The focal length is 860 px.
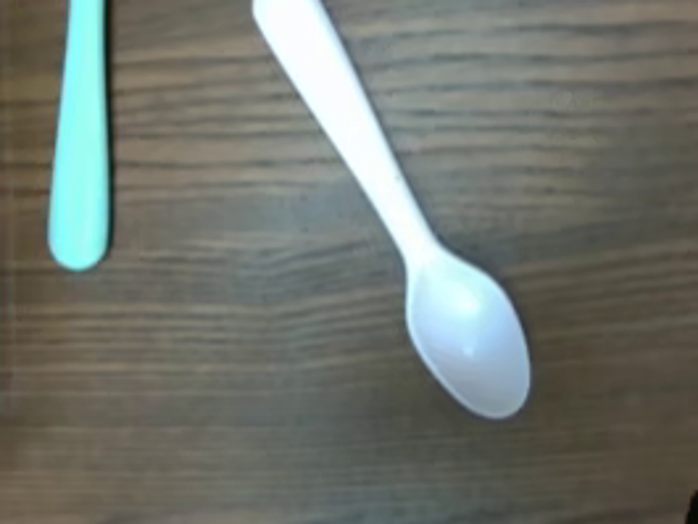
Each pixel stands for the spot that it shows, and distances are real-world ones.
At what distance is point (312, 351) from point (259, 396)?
2.4cm

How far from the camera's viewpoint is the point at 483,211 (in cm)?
28.3

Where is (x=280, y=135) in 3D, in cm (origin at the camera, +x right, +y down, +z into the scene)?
(-2.4, -4.3, 28.8)

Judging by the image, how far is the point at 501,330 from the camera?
27.5 cm

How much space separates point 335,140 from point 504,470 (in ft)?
0.395

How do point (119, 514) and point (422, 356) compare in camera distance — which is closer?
point (422, 356)

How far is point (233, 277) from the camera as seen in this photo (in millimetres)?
293

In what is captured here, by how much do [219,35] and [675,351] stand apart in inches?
7.08

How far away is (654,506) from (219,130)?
7.32 inches

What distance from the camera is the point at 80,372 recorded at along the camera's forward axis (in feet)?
0.985

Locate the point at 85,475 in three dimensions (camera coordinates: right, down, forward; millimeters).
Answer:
(-95, 77, 302)

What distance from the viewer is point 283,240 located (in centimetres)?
29.0

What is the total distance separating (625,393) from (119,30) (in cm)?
20.8

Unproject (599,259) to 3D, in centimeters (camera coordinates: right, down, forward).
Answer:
(7.8, -0.1, 28.1)

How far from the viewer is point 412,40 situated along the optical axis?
28.2 cm

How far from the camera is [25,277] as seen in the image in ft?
0.983

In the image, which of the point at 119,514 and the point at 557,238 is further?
the point at 119,514

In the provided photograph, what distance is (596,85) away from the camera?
27.8cm

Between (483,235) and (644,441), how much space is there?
82 mm

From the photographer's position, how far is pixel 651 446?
0.928 feet
